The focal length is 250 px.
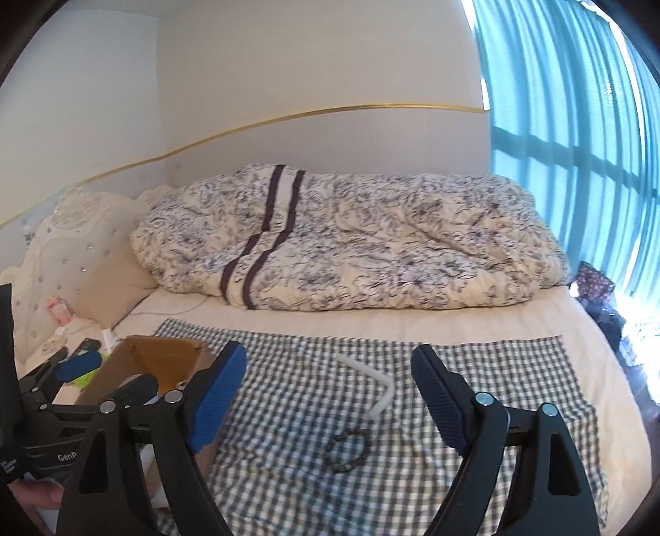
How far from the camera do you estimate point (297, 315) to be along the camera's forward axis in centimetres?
65.5

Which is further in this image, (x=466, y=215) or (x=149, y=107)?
(x=149, y=107)

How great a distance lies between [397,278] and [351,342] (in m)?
0.191

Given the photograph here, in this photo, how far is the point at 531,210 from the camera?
651 mm

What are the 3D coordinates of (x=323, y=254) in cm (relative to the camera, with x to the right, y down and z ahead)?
(-2.0, -4.2, 79.6)

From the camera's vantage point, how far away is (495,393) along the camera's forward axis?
0.345 metres

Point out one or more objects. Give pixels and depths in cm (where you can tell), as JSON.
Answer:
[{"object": "dark bead bracelet", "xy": [350, 448]}, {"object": "bent white tube", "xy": [388, 390], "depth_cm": 39.7}, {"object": "box", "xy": [165, 359], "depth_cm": 39.2}]

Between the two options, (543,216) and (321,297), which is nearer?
(321,297)

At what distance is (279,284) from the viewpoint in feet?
2.253

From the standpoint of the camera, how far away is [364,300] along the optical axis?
61.2cm

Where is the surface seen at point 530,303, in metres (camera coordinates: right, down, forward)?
(0.528, 0.089, 0.516)

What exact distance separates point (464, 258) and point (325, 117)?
1.006m

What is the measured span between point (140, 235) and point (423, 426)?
45.00 inches

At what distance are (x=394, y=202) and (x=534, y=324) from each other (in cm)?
59.9

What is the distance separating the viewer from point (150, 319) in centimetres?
69.0

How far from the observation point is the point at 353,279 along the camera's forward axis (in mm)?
635

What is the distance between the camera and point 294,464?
29.8 cm

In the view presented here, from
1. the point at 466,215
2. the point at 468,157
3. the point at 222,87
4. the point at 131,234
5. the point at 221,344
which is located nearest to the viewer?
the point at 221,344
